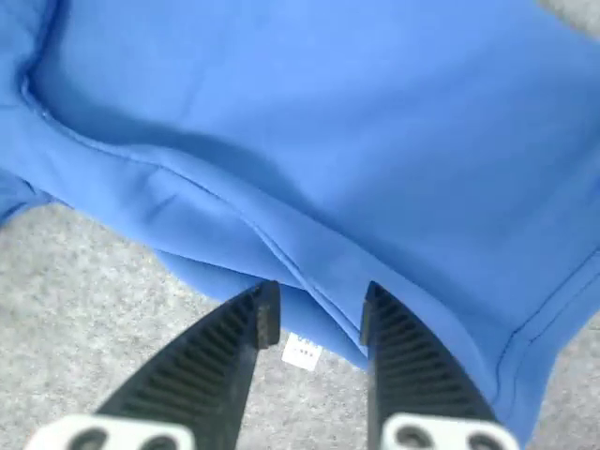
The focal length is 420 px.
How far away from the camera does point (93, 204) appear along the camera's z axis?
0.147 metres

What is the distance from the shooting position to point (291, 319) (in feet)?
0.568

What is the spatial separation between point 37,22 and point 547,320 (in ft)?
0.697

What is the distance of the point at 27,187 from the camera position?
0.509 ft

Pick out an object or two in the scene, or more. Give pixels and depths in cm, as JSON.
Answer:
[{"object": "small white label", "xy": [303, 352], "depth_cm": 19.2}, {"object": "blue shirt", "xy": [310, 141], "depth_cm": 14.5}]

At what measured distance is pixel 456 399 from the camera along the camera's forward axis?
82 mm

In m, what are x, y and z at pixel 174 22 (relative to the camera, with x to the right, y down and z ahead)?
(-0.041, -0.063, 0.130)

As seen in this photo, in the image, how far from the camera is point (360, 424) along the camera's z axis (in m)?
0.212

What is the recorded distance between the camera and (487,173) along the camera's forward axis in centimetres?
14.8

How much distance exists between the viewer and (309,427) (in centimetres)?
21.4

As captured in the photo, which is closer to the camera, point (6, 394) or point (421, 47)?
point (421, 47)

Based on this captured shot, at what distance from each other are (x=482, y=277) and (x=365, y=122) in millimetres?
79

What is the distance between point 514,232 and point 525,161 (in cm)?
2.7

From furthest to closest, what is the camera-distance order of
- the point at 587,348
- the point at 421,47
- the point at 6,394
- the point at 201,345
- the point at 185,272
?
the point at 6,394 > the point at 587,348 > the point at 185,272 > the point at 421,47 > the point at 201,345

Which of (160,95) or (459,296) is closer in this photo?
(160,95)

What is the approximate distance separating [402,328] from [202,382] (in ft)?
0.163

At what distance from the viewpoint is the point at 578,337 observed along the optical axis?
7.07 inches

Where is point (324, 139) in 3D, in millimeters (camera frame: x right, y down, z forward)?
(5, -29, 144)
